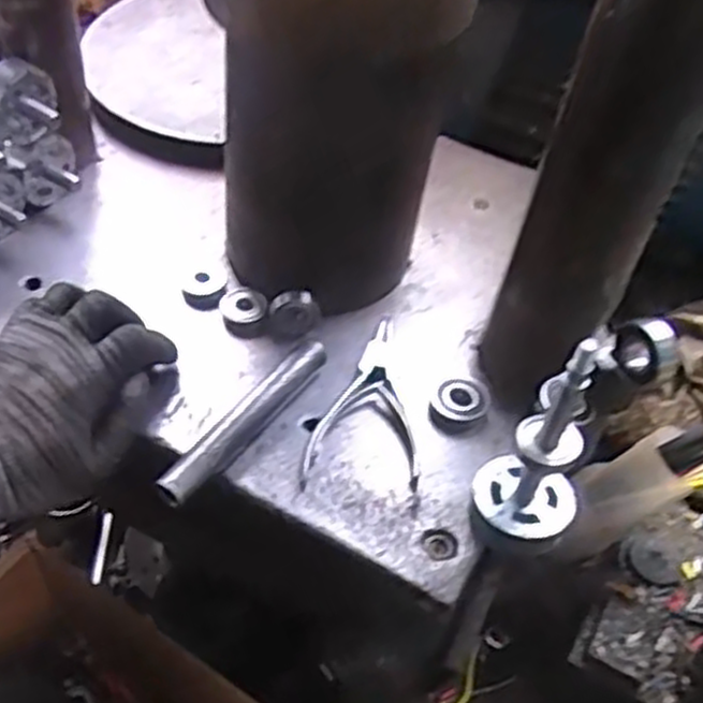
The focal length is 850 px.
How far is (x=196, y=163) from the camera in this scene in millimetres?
667

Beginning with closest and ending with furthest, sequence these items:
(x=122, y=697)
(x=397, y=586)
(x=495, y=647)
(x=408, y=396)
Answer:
(x=397, y=586)
(x=408, y=396)
(x=495, y=647)
(x=122, y=697)

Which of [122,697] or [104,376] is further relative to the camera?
[122,697]

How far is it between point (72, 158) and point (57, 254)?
0.08m

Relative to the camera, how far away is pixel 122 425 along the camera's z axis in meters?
0.48

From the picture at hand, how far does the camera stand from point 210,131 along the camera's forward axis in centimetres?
67.7

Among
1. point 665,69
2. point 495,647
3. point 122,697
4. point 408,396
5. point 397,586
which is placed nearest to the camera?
point 665,69

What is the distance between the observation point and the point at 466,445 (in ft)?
1.73

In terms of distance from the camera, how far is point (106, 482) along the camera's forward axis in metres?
0.49

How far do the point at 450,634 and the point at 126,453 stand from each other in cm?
23.4

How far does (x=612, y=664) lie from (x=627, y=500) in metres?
0.10

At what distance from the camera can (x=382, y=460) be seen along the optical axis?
1.673 ft

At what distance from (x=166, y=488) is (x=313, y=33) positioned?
0.25 meters

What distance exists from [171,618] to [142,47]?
515mm

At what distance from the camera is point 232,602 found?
0.71 metres

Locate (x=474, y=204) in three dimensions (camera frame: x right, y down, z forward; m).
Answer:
(0.091, -0.111, 0.683)

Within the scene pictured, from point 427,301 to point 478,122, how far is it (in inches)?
10.65

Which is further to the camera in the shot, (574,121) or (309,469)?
(309,469)

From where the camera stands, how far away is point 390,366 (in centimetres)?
54.9

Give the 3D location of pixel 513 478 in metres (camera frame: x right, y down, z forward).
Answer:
(0.088, 0.072, 0.482)

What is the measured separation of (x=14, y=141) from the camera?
1.913 feet

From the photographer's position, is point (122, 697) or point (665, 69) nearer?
point (665, 69)

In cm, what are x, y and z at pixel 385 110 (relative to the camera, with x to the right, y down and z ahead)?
(1.6, -13.0, 48.1)
